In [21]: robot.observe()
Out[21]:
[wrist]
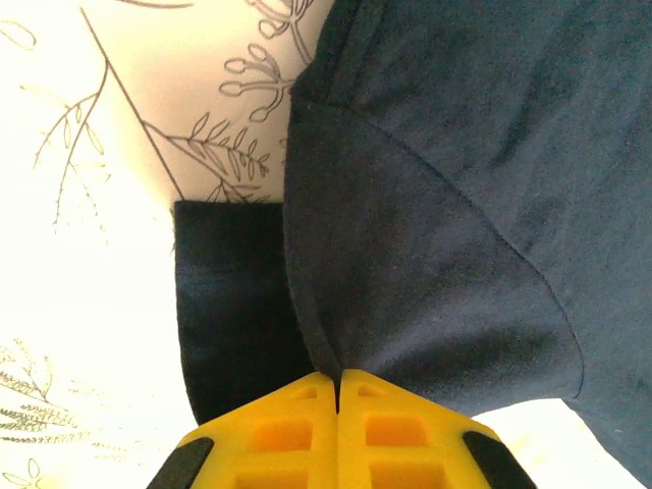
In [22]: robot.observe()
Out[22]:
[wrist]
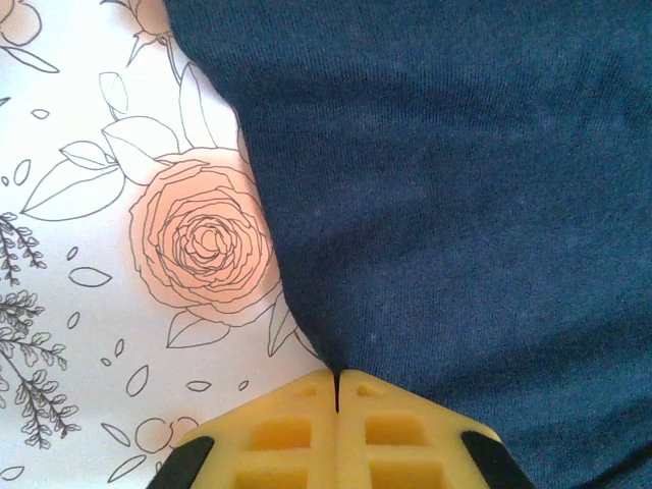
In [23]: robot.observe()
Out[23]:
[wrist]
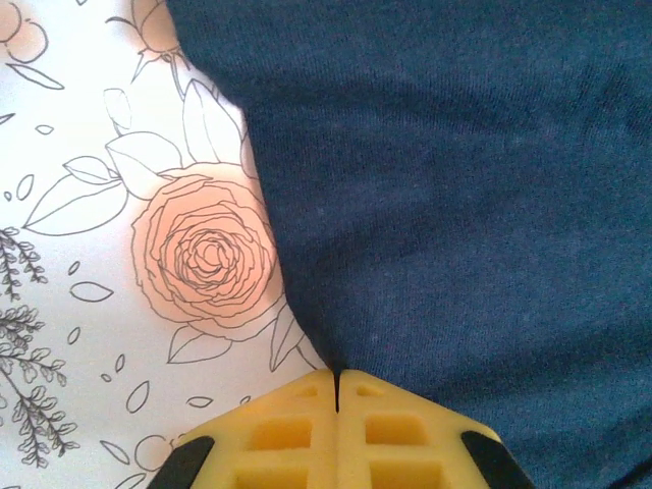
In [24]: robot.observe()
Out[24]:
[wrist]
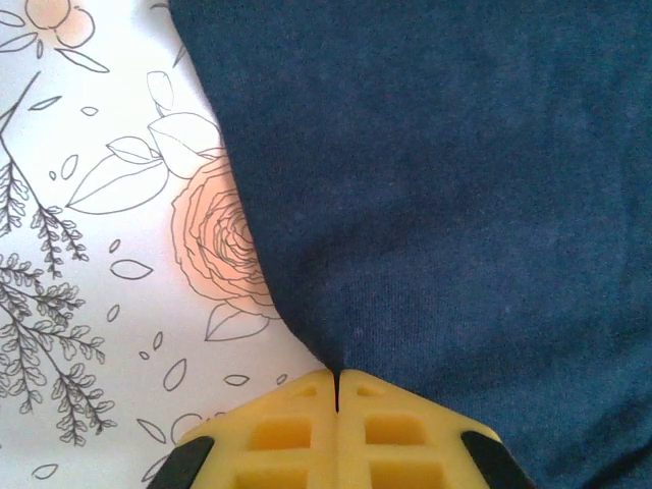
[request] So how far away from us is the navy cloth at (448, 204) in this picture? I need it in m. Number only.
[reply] 0.10
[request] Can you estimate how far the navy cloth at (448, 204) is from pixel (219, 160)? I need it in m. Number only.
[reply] 0.06
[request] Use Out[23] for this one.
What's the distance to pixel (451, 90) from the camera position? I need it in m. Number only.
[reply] 0.09
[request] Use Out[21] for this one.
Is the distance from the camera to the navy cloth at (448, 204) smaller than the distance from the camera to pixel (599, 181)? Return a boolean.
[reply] True
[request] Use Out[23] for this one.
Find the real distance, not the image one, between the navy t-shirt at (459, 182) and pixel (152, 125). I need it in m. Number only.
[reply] 0.07
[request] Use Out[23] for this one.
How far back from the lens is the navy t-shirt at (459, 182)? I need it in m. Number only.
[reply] 0.10
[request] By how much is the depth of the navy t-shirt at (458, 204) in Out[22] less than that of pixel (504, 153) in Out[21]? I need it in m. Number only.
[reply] 0.03
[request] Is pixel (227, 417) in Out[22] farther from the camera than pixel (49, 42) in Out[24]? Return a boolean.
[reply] False
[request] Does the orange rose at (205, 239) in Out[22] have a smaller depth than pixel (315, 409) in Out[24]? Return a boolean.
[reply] False
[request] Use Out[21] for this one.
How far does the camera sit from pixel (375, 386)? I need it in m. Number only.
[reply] 0.08
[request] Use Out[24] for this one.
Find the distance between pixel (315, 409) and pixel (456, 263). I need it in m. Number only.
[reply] 0.05
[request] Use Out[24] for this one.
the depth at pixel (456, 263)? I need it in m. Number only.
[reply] 0.09
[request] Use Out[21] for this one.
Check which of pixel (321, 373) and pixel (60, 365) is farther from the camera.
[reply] pixel (60, 365)
